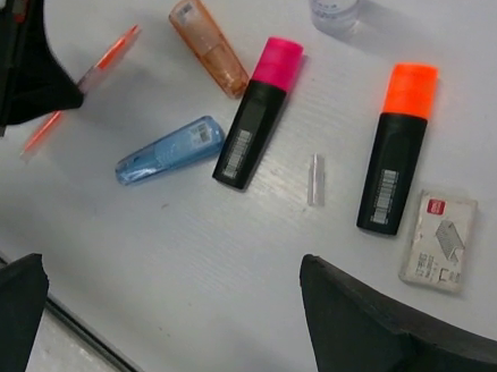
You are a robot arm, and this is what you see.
Input: hmm, the white eraser... left of my hand or right? Tell me briefly.
Output: right
Input: Relative to the hand, does the orange-tipped black highlighter seen at <397, 144> fall on the left or right? Tell me briefly.
Output: Going by the photo, right.
Input: How far is the translucent orange marker seen at <208, 44> from the end effector fingertips? Use cm. Tell me briefly.
Output: approx 21.8 cm
Input: Compute the distance along the gripper's forward axis from the finger tips to the pink-tipped black highlighter seen at <259, 127>. Use cm. Tell me briefly.
Output: Approx. 15.2 cm.
Input: Is the pink-tipped black highlighter seen at <259, 127> leftwards compared to the claw?
Output: nope
Input: How far is the orange-tipped black highlighter seen at <397, 144> beyond where the jaws currently end, along the gripper axis? Use cm. Answer in a sentence.
Output: I'd say 12.1 cm.
Input: How far do the fingertips need to slide left or right to match up with the translucent blue marker seen at <170, 149>? Use cm. Tell me briefly.
Output: About 0.8 cm left, I think.
Input: How far must the end effector move forward until its tips are level with the white eraser? Use cm. Tell me briefly.
Output: 6.9 cm.
